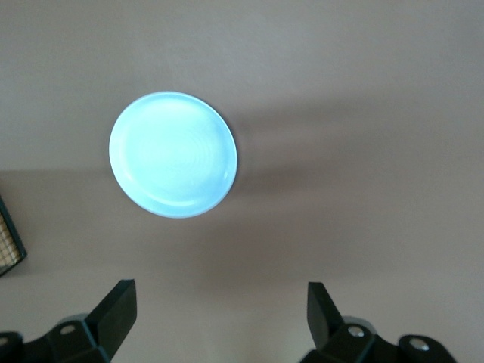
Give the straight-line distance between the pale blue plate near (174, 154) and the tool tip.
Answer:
Estimated at 30.7 cm.
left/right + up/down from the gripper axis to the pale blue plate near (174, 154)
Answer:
The gripper should go 9.1 cm to the left and 6.9 cm up.
